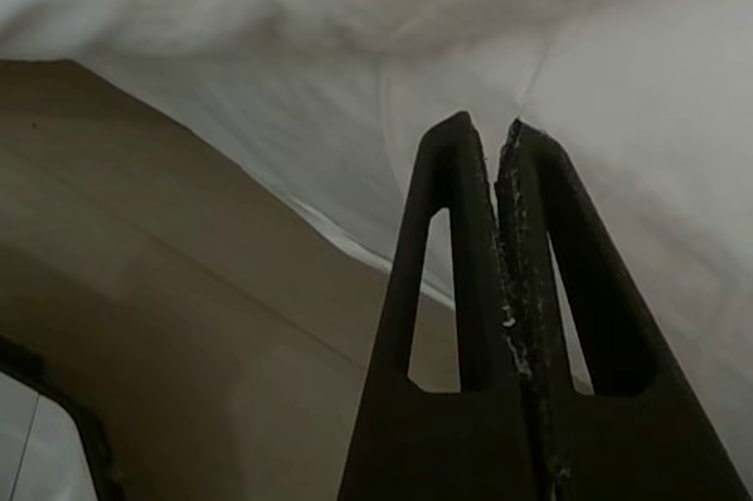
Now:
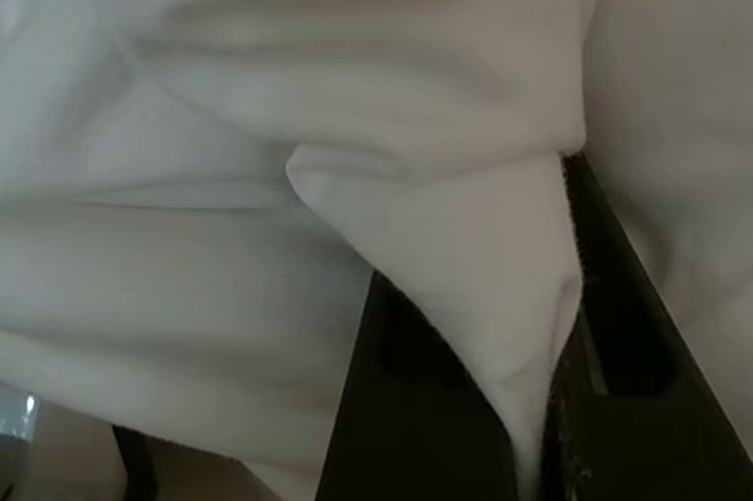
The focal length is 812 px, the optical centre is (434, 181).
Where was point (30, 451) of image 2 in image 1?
out of view
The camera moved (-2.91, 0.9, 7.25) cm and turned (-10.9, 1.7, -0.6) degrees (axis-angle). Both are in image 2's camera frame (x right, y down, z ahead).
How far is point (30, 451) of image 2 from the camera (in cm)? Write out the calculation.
In image 1: out of view, so can't triangulate
Estimated depth ≈ 48.0 cm
